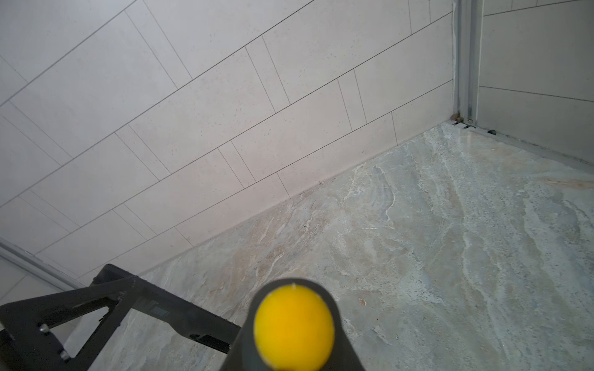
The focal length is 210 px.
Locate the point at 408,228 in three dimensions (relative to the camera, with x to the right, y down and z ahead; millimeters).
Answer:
(202, 44, 344)

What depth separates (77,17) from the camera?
1.196 feet

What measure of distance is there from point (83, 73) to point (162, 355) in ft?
1.73

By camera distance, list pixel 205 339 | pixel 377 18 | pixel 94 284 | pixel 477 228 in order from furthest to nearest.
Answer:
pixel 377 18 > pixel 477 228 > pixel 205 339 > pixel 94 284

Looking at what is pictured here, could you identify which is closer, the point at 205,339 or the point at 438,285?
the point at 205,339

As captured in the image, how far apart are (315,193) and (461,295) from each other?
33.3cm

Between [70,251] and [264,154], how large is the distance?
2.072 feet

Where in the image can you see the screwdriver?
(294, 331)

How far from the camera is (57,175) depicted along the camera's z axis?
49.6 cm

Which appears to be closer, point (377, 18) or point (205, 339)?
point (205, 339)

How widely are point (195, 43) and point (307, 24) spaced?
8.58 inches

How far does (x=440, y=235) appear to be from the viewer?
311 millimetres

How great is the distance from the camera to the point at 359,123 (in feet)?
1.68

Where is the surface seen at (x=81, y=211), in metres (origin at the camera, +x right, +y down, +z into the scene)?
(-0.540, 0.028, 0.551)

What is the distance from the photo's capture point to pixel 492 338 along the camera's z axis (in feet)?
0.70

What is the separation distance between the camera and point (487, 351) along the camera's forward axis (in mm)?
208

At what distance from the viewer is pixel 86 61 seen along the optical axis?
15.58 inches

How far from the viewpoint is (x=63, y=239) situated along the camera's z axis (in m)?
0.59
